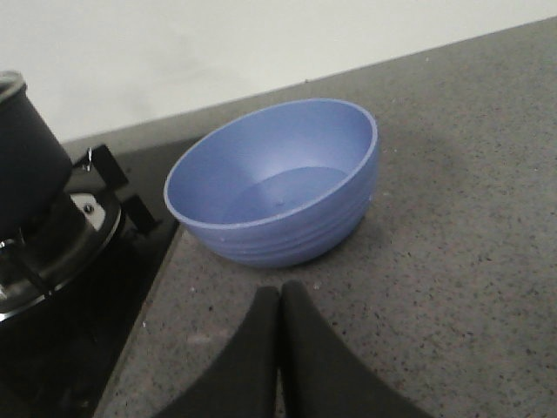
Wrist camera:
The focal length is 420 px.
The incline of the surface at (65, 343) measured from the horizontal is 1°.
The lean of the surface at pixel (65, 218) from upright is 2°.
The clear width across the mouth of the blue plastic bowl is 13.7 cm.
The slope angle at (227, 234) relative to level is 80°.
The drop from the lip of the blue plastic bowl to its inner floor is 6.5 cm.
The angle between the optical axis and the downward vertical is 54°.
